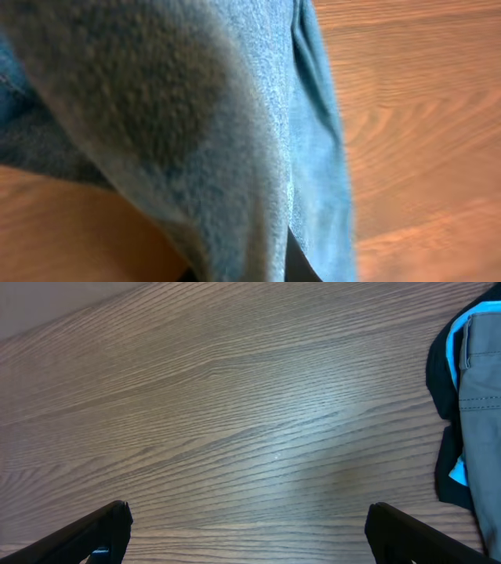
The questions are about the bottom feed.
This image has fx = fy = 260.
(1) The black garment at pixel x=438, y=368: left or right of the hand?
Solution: right
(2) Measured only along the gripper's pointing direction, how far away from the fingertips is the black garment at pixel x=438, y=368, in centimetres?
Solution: 19.8
